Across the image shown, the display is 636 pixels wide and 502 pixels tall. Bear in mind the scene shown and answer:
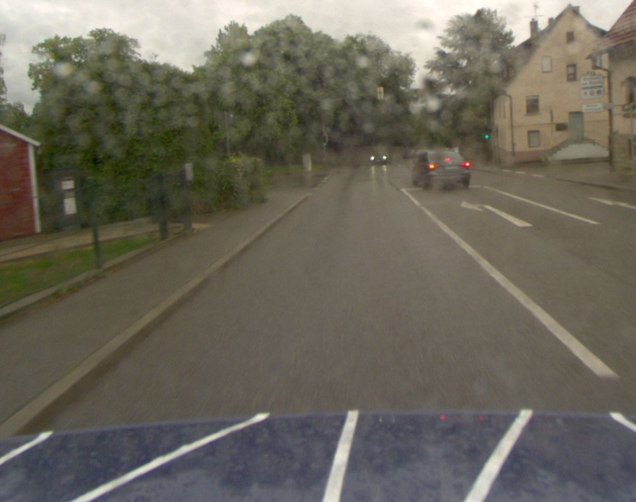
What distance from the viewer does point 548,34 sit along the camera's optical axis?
3264 cm

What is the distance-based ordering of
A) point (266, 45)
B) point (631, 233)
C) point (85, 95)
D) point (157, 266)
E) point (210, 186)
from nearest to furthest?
point (157, 266) → point (631, 233) → point (85, 95) → point (210, 186) → point (266, 45)

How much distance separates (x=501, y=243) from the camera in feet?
28.3

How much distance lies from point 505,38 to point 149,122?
2198 inches

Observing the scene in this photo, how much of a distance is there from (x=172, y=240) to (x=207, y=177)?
3.46m

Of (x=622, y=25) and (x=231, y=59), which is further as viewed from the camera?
(x=231, y=59)

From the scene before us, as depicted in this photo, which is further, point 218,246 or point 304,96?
point 304,96

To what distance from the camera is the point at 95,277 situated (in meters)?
7.21

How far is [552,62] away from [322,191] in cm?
2294

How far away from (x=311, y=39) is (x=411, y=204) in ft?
142

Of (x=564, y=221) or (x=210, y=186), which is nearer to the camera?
(x=564, y=221)

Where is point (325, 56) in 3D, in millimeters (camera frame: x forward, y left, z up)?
(51775, -882, 20599)

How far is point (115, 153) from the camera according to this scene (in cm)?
1041

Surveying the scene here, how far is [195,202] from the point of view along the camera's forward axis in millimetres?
12098

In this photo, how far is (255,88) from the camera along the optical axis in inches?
1353

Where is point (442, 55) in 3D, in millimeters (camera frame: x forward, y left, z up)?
(61386, -16140, 24821)

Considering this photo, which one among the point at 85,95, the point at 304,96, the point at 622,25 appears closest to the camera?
the point at 85,95

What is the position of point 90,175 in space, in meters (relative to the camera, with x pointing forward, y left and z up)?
(11.03, 4.74, 1.64)

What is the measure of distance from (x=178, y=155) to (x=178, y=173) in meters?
0.41

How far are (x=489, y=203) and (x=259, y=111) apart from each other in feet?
81.7

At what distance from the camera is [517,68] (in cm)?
3487

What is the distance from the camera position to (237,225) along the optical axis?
11618mm

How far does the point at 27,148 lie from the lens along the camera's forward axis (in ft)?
31.2
